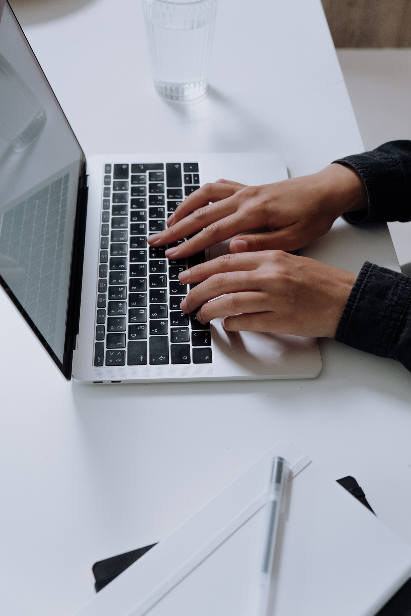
* **distance between the laptop keyboard at pixel (144, 270) and point (298, 326):** 16 cm
* **the laptop keyboard depth value:** 61 cm
* **distance from camera to point (298, 326):** 56 cm
* **point (222, 413) distance from point (0, 70):** 34 cm
